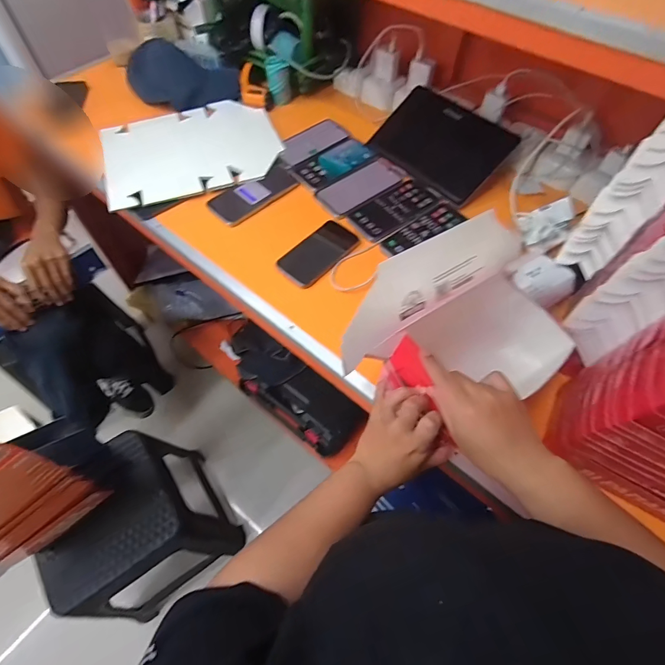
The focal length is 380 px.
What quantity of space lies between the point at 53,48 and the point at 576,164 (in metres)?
1.267

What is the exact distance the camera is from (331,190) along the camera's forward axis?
2.386 feet

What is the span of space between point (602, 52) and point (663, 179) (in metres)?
0.158

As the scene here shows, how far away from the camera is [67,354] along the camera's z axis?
0.801m

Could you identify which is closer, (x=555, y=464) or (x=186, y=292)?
(x=555, y=464)

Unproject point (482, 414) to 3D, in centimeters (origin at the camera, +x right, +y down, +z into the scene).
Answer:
(13.0, 7.2, 34.2)

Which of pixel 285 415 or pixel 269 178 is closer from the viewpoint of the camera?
pixel 269 178

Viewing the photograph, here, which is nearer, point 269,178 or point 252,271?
point 252,271

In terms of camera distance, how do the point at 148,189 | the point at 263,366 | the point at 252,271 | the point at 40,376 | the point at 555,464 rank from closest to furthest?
the point at 555,464, the point at 252,271, the point at 148,189, the point at 40,376, the point at 263,366

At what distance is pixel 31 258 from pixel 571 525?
2.899 feet

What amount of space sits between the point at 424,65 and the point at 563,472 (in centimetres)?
80.8

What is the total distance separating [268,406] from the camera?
1.142 meters

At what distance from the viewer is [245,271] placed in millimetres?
629

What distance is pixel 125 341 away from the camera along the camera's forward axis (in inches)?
47.62

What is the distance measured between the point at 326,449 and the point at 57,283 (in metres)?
0.742

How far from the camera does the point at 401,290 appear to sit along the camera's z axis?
426 mm

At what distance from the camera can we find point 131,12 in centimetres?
90.8

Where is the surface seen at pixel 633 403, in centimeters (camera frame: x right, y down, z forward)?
(26.6, 6.3, 35.1)

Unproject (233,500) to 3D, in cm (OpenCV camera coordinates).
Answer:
(-31.7, 53.3, 119.9)

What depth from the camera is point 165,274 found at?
131.3 centimetres

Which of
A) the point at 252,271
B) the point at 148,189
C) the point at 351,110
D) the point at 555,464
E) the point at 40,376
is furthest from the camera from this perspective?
the point at 351,110

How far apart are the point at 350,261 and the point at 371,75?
495 mm

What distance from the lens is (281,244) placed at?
0.653 m
